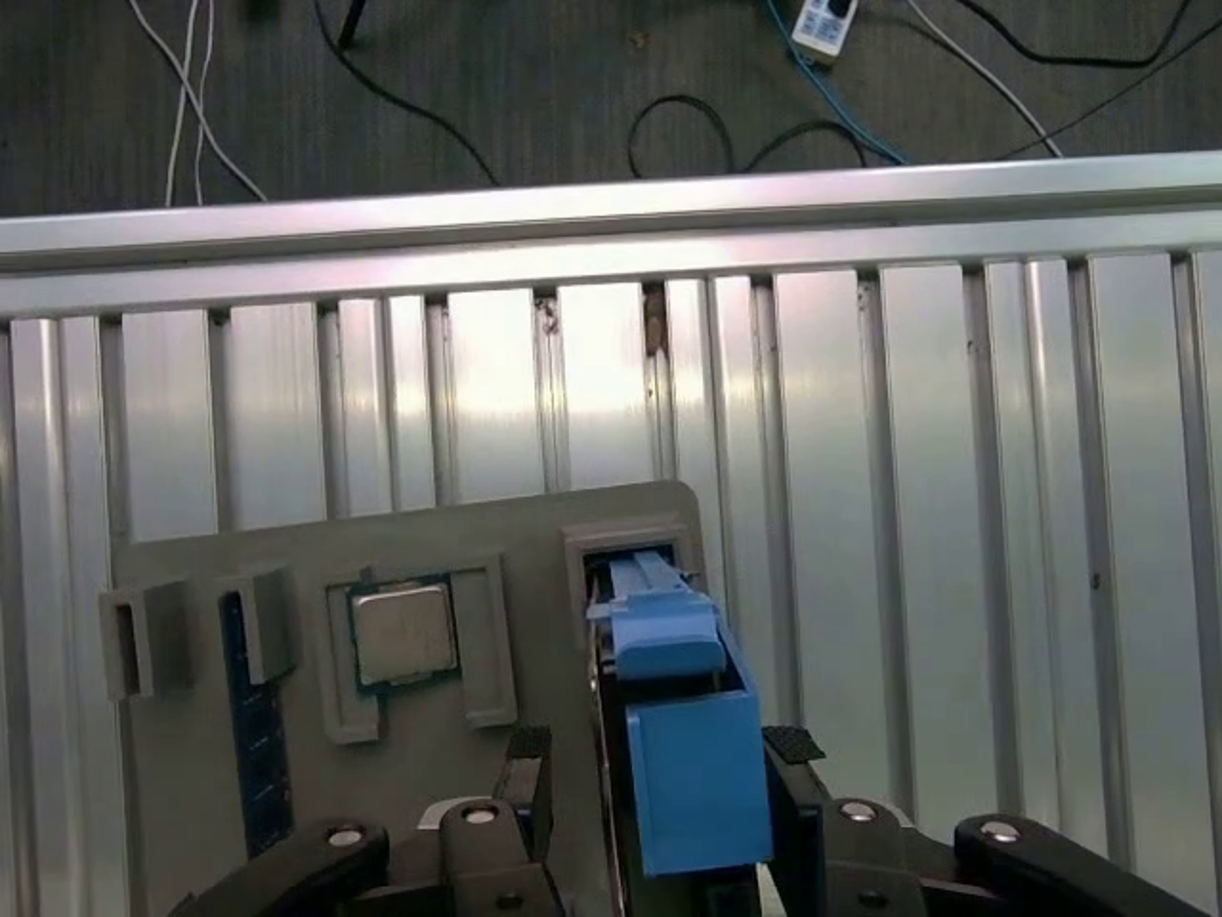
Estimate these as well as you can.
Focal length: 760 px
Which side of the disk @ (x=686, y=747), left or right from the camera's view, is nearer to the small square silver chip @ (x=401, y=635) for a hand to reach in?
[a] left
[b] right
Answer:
a
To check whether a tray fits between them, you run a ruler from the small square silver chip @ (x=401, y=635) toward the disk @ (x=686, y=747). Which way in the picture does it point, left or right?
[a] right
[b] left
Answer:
a
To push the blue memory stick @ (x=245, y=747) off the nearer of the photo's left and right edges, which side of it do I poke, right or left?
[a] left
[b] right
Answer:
b
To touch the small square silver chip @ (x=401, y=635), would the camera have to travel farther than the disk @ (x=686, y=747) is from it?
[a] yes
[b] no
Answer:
a
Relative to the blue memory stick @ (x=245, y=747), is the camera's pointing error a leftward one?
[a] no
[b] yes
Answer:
a
